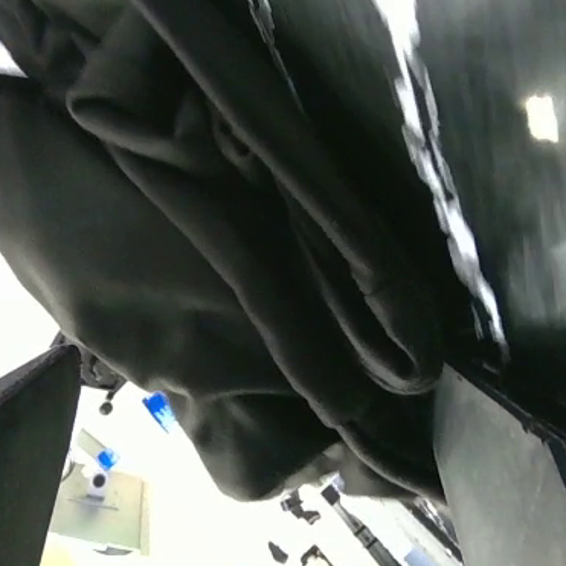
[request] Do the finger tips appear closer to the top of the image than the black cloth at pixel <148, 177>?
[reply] no
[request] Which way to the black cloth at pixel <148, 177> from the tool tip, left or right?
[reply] left
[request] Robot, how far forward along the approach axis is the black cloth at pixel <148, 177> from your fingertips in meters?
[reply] 0.012 metres
